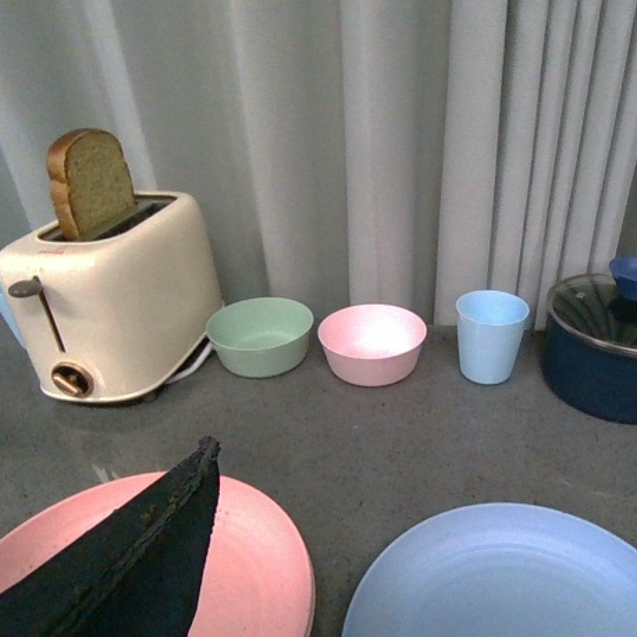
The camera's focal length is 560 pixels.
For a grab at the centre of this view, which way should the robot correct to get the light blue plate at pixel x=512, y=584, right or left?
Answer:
right
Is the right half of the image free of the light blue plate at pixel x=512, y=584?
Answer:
no
